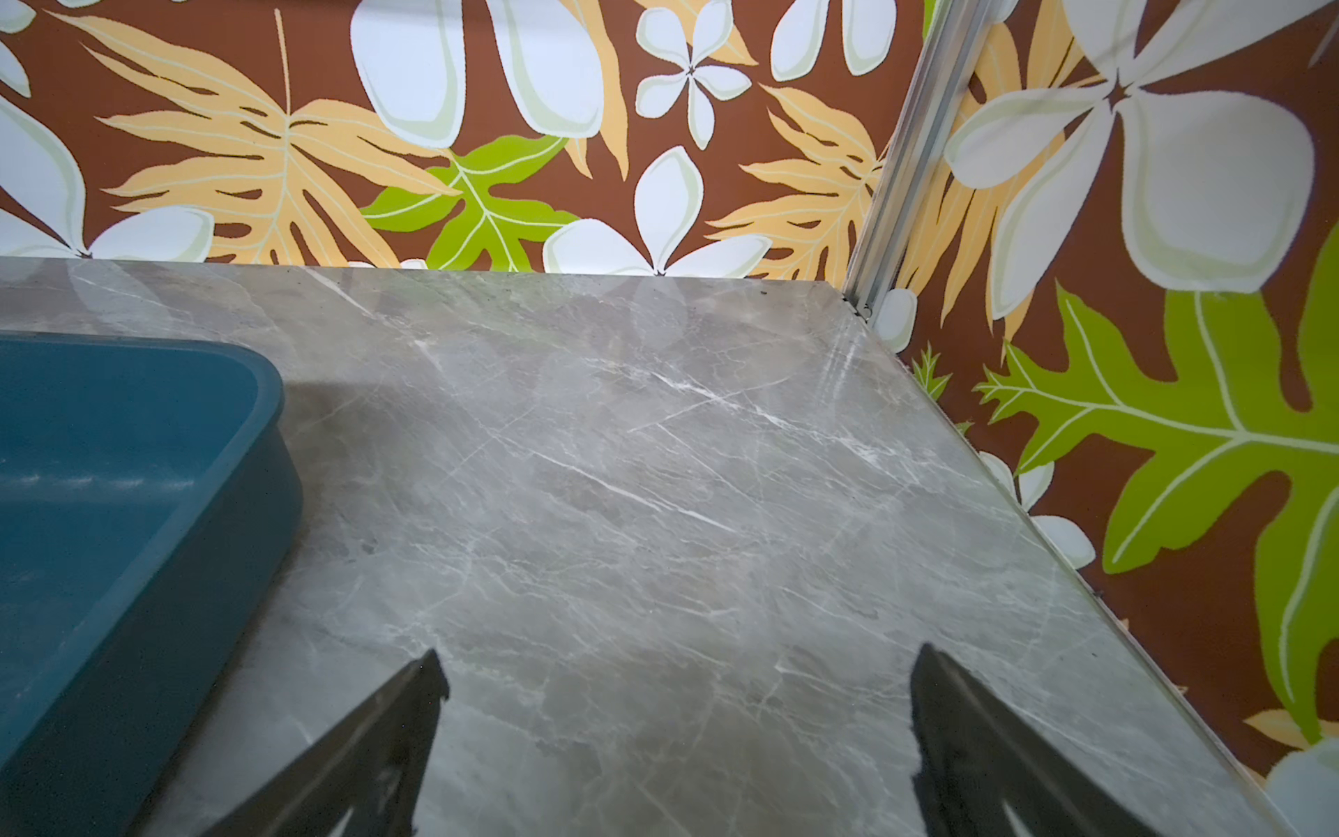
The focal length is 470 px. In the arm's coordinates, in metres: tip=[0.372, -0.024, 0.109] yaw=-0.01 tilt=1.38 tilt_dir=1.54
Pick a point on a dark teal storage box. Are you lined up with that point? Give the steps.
Dark teal storage box: pixel (150, 492)
Spot straight below the gripper: (642, 834)
Offset right in the picture ≈ -0.234 m
Offset up in the picture ≈ 0.107 m
Picture right, in the arm's axes = (cos(yaw), sin(yaw)) = (cos(-0.01), sin(-0.01)) = (1.000, -0.010)
Picture up, in the arm's axes = (-sin(yaw), cos(yaw)) = (0.010, 1.000)
Move = offset right × picture right + offset up × picture up = -0.234 × (1.000, -0.010) + 0.107 × (0.010, 1.000) = (-0.233, 0.109) m
Target = tip + move = (0.372, -0.024) + (-0.233, 0.109) = (0.139, 0.085) m
Distance to move = √((-0.233)² + 0.109²) = 0.257 m
Lined up (within 0.02 m)? 0.257 ≥ 0.02, so no
